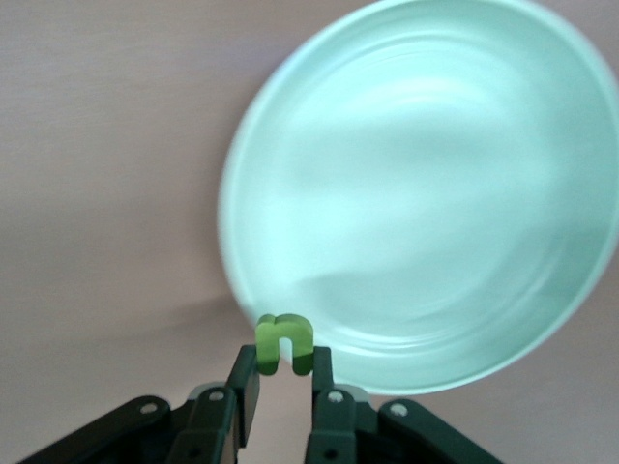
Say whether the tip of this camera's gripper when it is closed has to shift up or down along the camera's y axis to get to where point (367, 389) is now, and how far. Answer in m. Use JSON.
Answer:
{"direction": "down", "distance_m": 0.026}

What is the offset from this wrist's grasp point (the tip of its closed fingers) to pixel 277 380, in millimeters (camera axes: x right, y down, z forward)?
(-11, 31, 66)

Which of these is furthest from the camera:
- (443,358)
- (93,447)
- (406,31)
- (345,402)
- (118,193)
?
(443,358)

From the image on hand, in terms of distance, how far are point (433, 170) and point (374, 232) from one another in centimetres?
4.4

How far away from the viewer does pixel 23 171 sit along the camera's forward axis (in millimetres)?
176

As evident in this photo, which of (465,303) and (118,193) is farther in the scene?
(465,303)

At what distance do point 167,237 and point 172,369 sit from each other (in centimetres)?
8.3

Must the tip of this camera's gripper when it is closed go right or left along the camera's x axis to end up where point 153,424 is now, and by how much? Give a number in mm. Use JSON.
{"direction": "left", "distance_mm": 34}

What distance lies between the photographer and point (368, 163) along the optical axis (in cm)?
18.9

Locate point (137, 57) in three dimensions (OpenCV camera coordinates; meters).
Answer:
(-0.078, -0.079, 0.167)

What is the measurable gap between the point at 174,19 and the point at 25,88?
74mm

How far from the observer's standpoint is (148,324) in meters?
0.209

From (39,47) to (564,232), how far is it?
274 millimetres

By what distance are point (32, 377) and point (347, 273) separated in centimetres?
18.8

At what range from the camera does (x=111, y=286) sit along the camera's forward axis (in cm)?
19.9

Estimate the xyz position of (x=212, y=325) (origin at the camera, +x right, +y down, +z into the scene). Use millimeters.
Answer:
(-57, 52, 213)

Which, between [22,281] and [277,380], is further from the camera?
[277,380]

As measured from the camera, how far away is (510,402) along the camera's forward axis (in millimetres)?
258

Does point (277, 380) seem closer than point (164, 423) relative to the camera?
No

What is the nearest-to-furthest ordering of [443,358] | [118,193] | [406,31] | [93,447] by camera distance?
[93,447]
[406,31]
[118,193]
[443,358]

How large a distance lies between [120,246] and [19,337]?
0.079 meters

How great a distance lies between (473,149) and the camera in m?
0.193

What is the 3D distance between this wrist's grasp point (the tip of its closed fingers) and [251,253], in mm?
56

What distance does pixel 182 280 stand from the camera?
0.666 ft

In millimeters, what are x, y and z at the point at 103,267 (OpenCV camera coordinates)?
(-109, 18, 195)

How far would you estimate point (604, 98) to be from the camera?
0.561 feet

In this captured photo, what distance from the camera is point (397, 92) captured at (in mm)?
179
